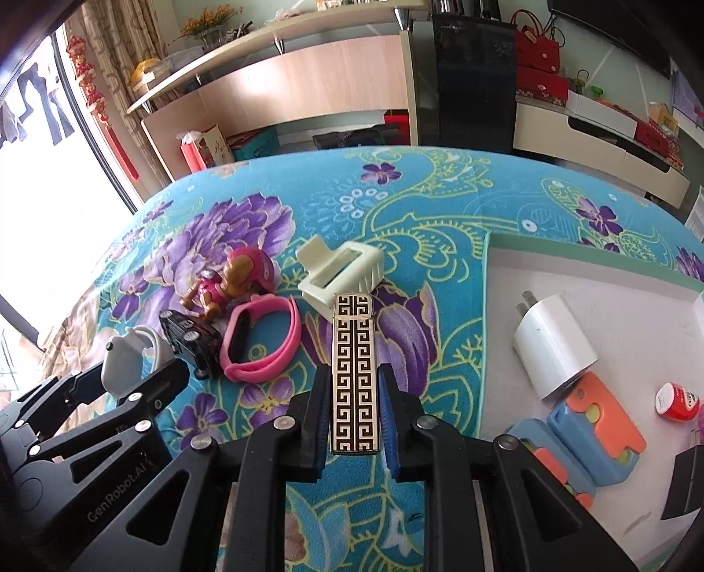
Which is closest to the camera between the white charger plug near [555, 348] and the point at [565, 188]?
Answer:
The white charger plug near [555, 348].
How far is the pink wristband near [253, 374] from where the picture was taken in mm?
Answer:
149 mm.
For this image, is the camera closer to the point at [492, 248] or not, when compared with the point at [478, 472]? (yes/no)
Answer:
No.
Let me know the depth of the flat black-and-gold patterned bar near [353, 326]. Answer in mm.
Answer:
126 mm.
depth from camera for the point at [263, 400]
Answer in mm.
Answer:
152 mm.
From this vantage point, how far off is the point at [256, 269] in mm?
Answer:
179 mm.
